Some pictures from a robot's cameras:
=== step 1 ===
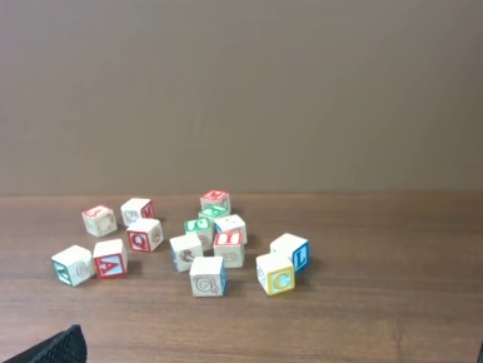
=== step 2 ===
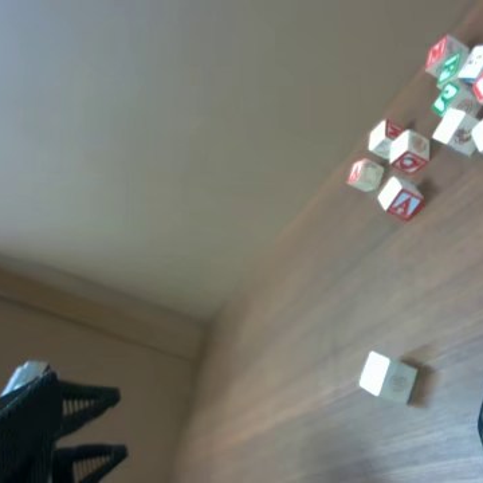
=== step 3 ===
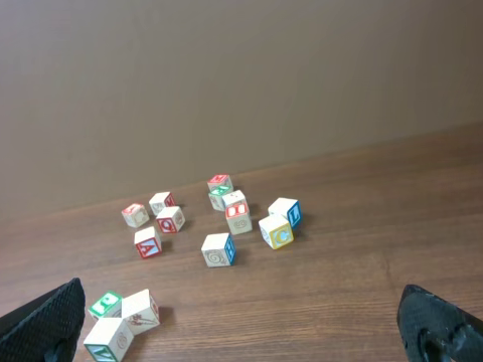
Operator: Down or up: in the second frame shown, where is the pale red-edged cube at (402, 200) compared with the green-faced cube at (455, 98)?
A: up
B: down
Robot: B
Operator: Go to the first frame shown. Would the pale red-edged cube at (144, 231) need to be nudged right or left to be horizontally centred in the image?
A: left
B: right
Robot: B
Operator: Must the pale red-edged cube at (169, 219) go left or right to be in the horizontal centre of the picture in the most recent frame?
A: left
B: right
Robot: B
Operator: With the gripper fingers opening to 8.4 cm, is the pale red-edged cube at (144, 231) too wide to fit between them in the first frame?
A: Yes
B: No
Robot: B
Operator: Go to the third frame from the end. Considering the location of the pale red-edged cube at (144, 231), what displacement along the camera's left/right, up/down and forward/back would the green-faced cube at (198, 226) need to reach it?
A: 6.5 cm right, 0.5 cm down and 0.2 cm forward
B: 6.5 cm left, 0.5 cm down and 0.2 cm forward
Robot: B
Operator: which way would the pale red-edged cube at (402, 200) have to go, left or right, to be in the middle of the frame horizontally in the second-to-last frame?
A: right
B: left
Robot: B
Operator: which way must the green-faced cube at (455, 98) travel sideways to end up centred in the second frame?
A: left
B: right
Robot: A
